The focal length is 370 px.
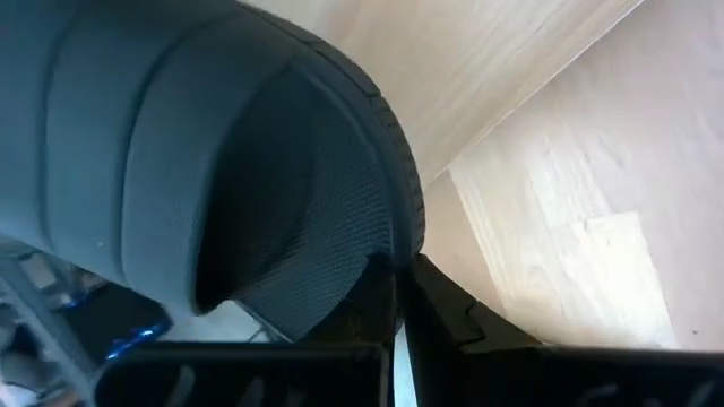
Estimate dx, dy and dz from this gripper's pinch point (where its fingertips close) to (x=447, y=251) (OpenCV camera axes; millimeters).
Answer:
(52, 15, 165)

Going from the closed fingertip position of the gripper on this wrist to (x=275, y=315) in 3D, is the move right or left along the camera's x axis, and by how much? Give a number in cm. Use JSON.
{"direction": "left", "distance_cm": 4.5}

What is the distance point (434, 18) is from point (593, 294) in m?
0.195

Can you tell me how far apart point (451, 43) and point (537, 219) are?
0.124 meters

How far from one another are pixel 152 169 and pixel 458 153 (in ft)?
0.478

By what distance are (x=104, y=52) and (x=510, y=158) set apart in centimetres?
20.7

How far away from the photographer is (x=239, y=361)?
0.115 ft

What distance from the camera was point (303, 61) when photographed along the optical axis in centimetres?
10.1

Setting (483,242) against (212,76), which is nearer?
(212,76)

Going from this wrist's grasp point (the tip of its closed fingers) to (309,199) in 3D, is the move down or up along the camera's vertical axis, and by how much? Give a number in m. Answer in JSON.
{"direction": "up", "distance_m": 0.022}

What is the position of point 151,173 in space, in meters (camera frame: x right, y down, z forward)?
(-0.063, -0.010, 0.107)

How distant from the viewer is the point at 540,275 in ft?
0.811

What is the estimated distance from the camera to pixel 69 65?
0.102m

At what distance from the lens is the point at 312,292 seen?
136mm

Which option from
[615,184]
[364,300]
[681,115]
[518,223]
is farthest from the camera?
[518,223]

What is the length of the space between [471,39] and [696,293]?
7.55 inches

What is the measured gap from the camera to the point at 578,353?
0.116ft

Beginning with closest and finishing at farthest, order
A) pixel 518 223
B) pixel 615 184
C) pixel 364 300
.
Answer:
pixel 364 300 → pixel 615 184 → pixel 518 223

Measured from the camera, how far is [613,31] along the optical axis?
180 millimetres

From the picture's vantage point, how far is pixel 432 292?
0.078 m

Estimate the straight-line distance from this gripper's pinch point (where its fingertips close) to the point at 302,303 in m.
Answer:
0.047

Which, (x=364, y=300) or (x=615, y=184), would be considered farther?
(x=615, y=184)

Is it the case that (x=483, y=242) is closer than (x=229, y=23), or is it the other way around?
(x=229, y=23)

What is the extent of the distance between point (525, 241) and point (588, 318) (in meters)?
0.066

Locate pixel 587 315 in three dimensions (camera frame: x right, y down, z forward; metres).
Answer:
(0.148, 0.073, 0.241)

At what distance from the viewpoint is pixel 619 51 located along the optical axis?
0.182m

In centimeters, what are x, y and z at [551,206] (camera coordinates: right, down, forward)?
(11.6, 0.0, 22.7)
